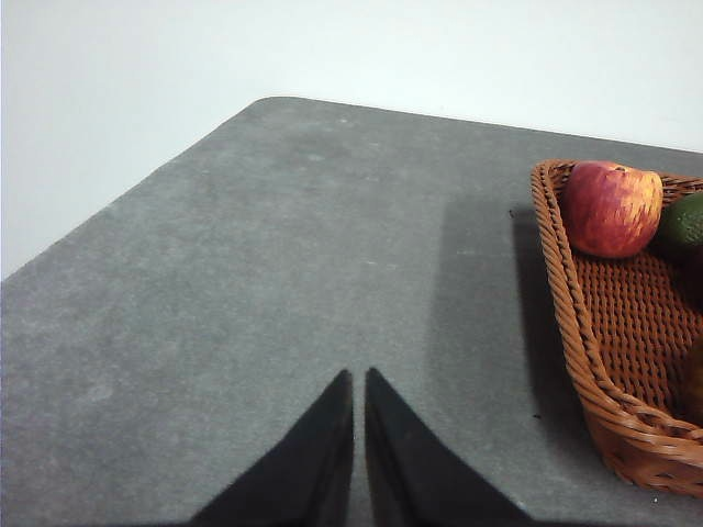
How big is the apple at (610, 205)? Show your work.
True size ≈ 6.8 cm
Endpoints: (598, 256), (621, 164)
Apparent size = √((621 - 598)² + (256 - 164)²) = 95 px
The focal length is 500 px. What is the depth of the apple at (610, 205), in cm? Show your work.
Depth = focal length · true size / apparent size = 500 · 6.8 / 95 = 35.8 cm
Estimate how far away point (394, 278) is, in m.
0.362
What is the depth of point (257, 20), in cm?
66.7
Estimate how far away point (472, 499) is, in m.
0.071
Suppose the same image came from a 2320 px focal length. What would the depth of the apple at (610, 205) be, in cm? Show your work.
Depth = focal length · true size / apparent size = 2320 · 6.8 / 95 = 166.1 cm
